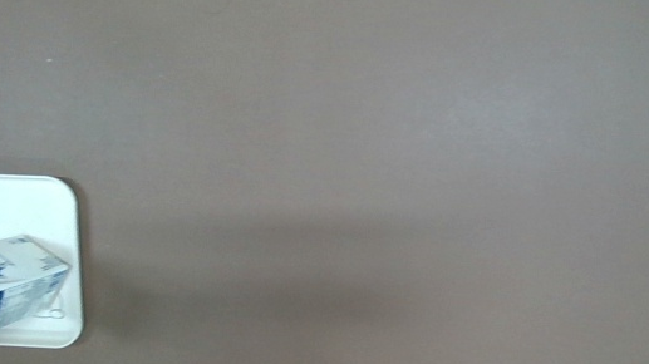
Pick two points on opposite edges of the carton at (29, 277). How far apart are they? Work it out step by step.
Real size ≈ 9.7 cm
Edge pixels: (29, 237), (29, 315)
Size in pixels = 315 - 237 = 78 px
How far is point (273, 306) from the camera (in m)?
0.609
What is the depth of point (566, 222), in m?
0.575
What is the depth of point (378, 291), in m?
0.599
